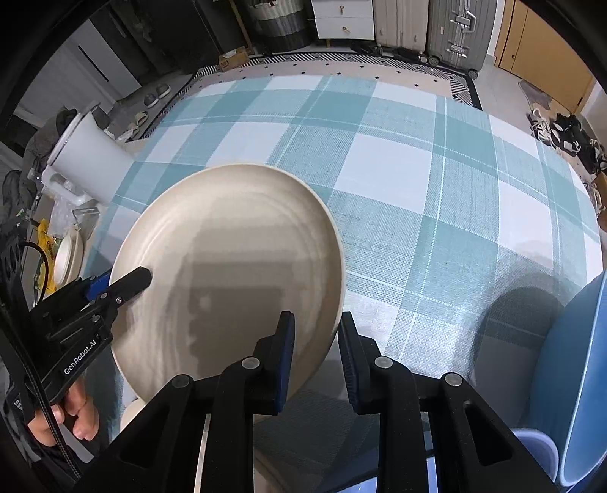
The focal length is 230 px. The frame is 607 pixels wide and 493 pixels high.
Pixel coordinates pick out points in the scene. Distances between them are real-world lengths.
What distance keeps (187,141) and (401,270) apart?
0.314 m

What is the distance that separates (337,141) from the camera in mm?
210

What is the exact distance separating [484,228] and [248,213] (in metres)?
0.200

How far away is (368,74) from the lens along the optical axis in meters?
0.967

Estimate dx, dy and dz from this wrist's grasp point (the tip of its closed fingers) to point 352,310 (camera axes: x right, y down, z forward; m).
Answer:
(0.027, -0.001, 0.035)

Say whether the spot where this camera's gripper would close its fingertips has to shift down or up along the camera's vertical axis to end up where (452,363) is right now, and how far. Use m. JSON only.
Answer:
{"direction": "down", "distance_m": 0.039}

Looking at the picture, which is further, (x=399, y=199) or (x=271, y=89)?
(x=271, y=89)

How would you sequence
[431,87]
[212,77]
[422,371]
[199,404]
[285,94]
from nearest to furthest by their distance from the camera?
[199,404] → [422,371] → [285,94] → [431,87] → [212,77]

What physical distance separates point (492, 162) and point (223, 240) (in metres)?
0.278

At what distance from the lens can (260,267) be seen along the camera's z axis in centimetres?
16.3

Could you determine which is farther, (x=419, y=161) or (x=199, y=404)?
(x=419, y=161)

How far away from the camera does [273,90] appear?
0.847ft

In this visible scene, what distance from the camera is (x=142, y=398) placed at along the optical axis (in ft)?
0.357

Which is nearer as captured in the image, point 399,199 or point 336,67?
point 399,199

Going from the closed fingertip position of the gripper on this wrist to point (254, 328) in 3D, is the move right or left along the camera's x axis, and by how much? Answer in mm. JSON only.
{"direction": "left", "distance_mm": 42}

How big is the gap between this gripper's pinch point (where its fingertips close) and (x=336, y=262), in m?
0.040

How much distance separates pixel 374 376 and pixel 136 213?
325 mm

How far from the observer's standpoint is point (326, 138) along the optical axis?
0.213 m

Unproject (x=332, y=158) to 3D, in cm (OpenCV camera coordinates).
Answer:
(1.7, -9.8, 20.4)

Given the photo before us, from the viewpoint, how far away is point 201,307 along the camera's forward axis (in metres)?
0.161

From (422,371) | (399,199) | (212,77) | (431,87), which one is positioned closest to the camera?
(422,371)

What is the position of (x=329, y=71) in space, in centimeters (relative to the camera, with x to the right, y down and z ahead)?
(8.8, -112.1, 102.2)

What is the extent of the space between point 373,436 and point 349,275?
5.26 inches

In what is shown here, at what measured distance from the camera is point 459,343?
143 mm

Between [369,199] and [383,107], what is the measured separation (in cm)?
13.3

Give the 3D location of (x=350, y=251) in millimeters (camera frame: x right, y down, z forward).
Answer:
(28, -8, 176)

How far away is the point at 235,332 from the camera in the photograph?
152 mm
